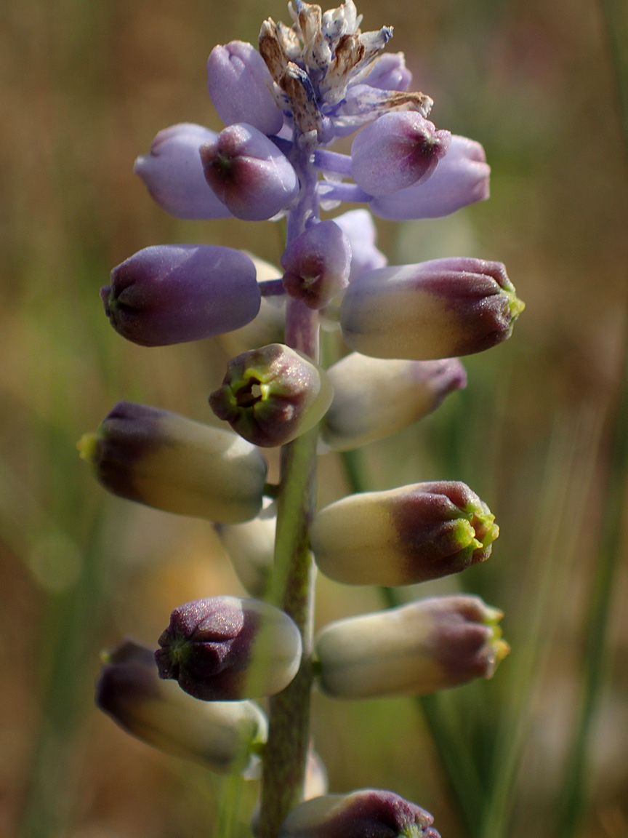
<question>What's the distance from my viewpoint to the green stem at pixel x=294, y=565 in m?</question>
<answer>About 0.061 m.</answer>
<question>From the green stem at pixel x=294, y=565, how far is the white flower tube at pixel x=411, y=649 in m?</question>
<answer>About 0.007 m.</answer>
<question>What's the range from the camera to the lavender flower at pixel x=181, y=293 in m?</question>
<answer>About 0.056 m.</answer>
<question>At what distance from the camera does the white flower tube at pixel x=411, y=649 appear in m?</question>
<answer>About 0.063 m.</answer>
